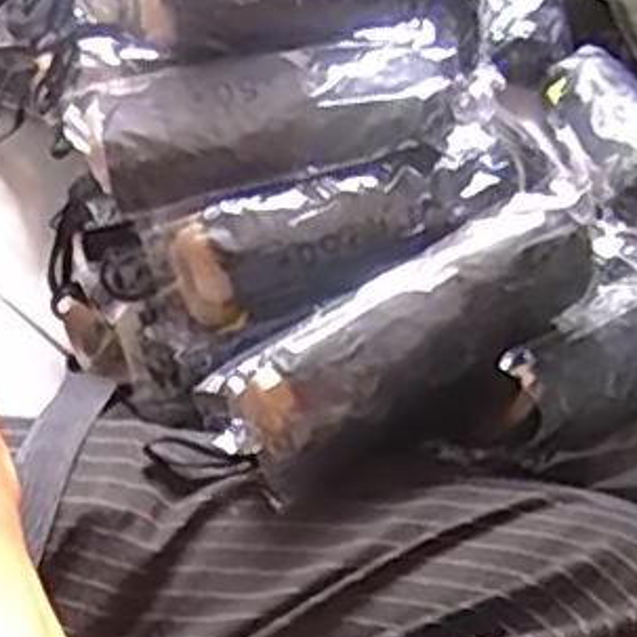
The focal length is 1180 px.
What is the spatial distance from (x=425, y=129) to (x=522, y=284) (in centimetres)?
9.7

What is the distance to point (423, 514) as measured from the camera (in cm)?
49.5

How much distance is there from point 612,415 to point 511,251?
0.329ft

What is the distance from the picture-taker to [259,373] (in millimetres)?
486

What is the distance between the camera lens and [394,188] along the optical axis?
1.834 ft

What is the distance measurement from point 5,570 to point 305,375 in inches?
7.53

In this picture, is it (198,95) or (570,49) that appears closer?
(198,95)

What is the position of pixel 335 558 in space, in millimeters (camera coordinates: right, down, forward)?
(6, 96, 482)

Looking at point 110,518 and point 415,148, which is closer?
point 110,518

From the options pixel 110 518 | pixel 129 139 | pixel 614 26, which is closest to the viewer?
pixel 110 518

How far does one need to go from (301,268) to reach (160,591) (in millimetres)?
159

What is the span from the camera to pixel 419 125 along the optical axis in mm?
560

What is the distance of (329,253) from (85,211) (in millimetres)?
126

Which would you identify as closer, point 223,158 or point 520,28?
point 223,158

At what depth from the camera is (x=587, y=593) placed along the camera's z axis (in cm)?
47.4

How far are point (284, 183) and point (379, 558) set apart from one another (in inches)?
7.00

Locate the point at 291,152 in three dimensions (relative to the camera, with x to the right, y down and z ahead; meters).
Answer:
(-0.013, -0.078, 0.551)

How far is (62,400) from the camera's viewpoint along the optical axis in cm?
52.9

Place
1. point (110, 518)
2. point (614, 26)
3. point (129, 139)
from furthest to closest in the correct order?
point (614, 26) > point (129, 139) > point (110, 518)

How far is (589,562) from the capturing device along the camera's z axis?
0.481m

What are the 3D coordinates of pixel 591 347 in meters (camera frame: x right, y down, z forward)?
(0.124, 0.013, 0.553)

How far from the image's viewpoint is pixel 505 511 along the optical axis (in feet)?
1.635

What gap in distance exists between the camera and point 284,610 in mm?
472
